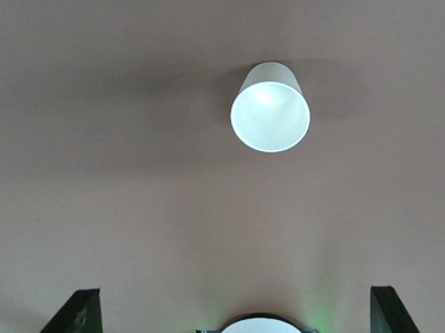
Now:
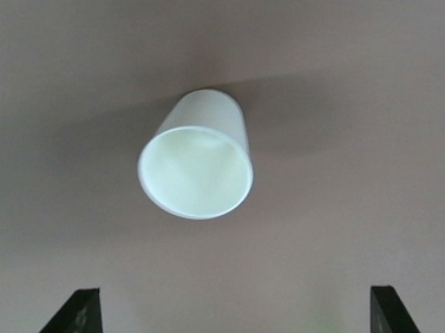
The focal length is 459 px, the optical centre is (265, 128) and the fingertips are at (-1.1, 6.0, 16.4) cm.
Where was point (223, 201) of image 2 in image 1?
[282, 141]
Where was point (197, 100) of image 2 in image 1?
[270, 68]
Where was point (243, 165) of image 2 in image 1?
[303, 117]
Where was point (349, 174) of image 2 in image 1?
[369, 141]
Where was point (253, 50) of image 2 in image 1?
[313, 37]
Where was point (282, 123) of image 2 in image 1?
[325, 95]
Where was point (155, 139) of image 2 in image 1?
[248, 89]
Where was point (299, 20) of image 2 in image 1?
[350, 20]
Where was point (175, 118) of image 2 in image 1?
[258, 77]
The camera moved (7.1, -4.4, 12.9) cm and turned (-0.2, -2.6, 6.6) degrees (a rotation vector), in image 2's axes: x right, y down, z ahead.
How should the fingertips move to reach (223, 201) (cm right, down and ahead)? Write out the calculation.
In image 1: (282, 141)
Lens distortion: small
Corrected for the turn = (282, 141) rotated by (0.2, 2.6, -6.6) degrees = (304, 136)
Disparity in x = 304 - 223 = 81 px
Pixels from centre = 304 - 265 = 39 px
Depth = (focal length × move right - pixels from centre × move ahead) / disparity = (459 × 7.1 - 39 × 12.9) / 81 = (3258.9 - 503.1) / 81 = 2755.8 / 81 = 34.0 cm
Right of the camera = (x - centre x) × depth / focal length = (223 - 265) × 34.0 / 459 = -3.1 cm
Down from the camera = (y - centre y) × depth / focal length = (201 - 128) × 34.0 / 459 = 5.4 cm
From the fingertips = (right, down, depth) - fingertips = (-3.1, 5.4, 34.0) - (-1.1, 6.0, 16.4) = (-2.0, -0.6, 17.6) cm
Between the fingers? no
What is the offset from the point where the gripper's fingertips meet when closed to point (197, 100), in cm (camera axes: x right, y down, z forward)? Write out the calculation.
In image 1: (270, 68)
Lens distortion: small
Corrected for the turn = (270, 68) rotated by (0.2, 2.6, -6.6) degrees = (284, 65)
Disparity in x = 284 - 197 = 87 px
Pixels from centre = 284 - 265 = 19 px
Depth = (focal length × move right - pixels from centre × move ahead) / disparity = (459 × 7.1 - 19 × 12.9) / 87 = (3258.9 - 245.1) / 87 = 3013.8 / 87 = 34.6 cm
Right of the camera = (x - centre x) × depth / focal length = (197 - 265) × 34.6 / 459 = -5.1 cm
Down from the camera = (y - centre y) × depth / focal length = (100 - 128) × 34.6 / 459 = -2.1 cm
From the fingertips = (right, down, depth) - fingertips = (-5.1, -2.1, 34.6) - (-1.1, 6.0, 16.4) = (-4.0, -8.1, 18.2) cm
Between the fingers? no
